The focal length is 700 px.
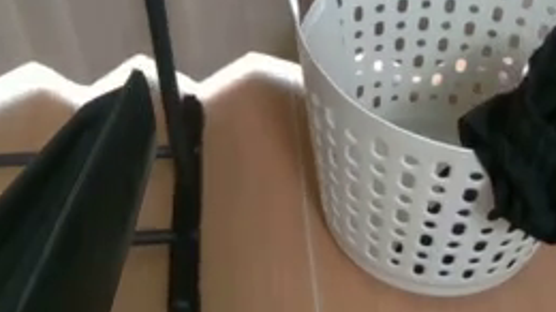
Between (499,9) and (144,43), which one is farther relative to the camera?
(144,43)

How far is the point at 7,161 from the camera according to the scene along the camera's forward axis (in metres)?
1.107

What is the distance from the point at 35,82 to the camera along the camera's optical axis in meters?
1.240

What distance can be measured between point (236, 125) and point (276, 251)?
27.5cm

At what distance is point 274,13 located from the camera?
1.189m

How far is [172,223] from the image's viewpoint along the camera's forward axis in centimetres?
100.7

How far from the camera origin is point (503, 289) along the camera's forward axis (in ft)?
3.056

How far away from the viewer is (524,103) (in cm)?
64.6

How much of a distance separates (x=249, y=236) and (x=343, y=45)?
0.305m

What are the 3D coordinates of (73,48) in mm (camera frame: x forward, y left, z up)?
(1165, 328, 177)

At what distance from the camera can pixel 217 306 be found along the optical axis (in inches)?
36.64

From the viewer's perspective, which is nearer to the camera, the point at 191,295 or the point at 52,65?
the point at 191,295

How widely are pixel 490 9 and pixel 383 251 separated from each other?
38.8cm

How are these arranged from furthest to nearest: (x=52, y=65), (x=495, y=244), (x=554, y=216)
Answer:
(x=52, y=65)
(x=495, y=244)
(x=554, y=216)

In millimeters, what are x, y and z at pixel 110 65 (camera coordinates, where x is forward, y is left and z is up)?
(1223, 283, 158)

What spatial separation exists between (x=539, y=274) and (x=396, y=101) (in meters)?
0.344

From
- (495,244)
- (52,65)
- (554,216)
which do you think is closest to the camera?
(554,216)

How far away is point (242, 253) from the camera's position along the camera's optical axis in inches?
39.04

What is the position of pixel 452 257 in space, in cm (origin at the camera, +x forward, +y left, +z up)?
(82.1, -21.2, -12.2)

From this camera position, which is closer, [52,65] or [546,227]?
[546,227]

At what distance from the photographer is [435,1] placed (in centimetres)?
97.8

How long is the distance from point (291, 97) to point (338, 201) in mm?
398

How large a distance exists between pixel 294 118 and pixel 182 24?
9.50 inches
